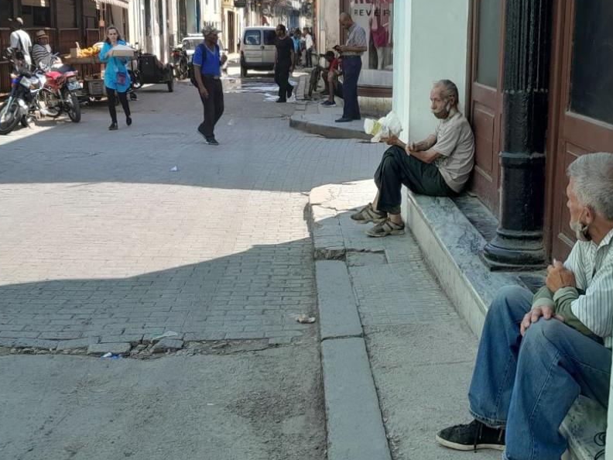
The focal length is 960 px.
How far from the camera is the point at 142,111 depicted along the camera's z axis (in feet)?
66.6

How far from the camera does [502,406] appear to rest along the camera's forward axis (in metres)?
3.47

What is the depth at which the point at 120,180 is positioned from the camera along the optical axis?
10962mm

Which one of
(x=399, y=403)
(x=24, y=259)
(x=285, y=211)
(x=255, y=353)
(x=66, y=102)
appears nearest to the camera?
(x=399, y=403)

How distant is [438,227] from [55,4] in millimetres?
19724

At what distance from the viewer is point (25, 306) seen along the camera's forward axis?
19.4 feet

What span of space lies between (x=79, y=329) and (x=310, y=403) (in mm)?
1695

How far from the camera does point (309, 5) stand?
77.0 m

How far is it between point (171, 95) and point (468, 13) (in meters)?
18.2

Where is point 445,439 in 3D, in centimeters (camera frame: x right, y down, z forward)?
(52, 78, 365)

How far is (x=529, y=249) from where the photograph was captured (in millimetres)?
5090

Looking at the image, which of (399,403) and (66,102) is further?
(66,102)

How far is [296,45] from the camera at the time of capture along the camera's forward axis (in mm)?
42582

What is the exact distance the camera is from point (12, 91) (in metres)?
16.0

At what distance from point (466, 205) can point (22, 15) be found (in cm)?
1720

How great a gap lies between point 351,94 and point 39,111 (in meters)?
5.84

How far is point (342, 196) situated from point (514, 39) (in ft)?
14.9

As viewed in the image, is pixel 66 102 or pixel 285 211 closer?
pixel 285 211

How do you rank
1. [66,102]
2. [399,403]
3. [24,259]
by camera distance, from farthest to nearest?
[66,102]
[24,259]
[399,403]

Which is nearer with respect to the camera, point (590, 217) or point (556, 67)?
point (590, 217)

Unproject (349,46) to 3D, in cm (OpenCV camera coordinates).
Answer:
(73, -311, 1642)

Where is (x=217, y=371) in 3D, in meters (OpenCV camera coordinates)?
(-0.45, 0.71, 4.84)

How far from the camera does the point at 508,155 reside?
5006 millimetres
